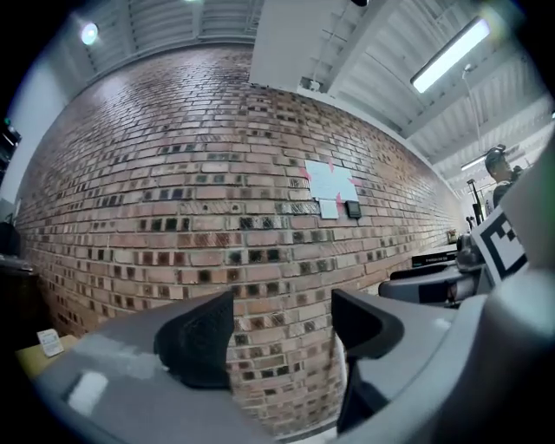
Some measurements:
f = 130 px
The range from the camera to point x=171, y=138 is 46.3 centimetres.
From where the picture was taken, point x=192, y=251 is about 39.7 centimetres away.
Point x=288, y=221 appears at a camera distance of 51.5 centimetres.
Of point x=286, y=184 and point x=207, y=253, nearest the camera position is point x=207, y=253.
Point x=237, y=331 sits 36.8 centimetres from the camera.
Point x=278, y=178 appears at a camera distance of 55.0 centimetres.
